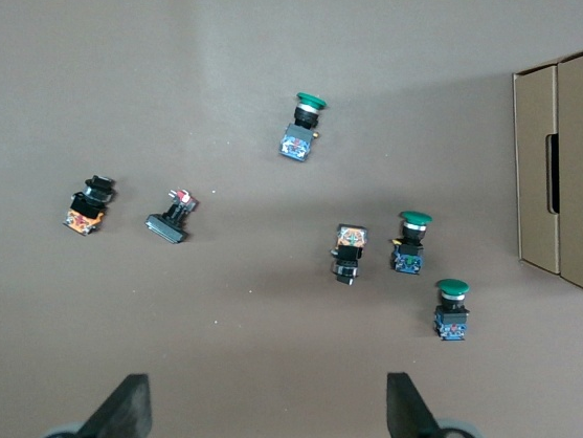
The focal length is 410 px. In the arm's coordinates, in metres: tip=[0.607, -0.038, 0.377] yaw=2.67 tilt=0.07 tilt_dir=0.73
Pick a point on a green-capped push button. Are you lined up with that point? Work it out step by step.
Green-capped push button: pixel (450, 286)
Going straight down, the gripper lands at: (289, 231)
Offset right in the image: about 0.213 m
Offset up in the image: about -0.072 m
Image right, in the arm's axes = (cos(yaw), sin(yaw)) = (cos(2.67), sin(2.67)) = (-0.891, 0.454)
Image up, in the arm's axes = (-sin(yaw), cos(yaw)) = (-0.454, -0.891)
Move = offset right * image right + offset up * image up = 0.213 * (-0.891, 0.454) + (-0.072) * (-0.454, -0.891) = (-0.157, 0.161) m
Target = tip + move = (0.607, -0.038) + (-0.157, 0.161) = (0.450, 0.123) m
Length of the move = sqrt((-0.157)^2 + 0.161^2) = 0.225 m
Lined up (within 0.02 m)? 0.225 >= 0.02, so no
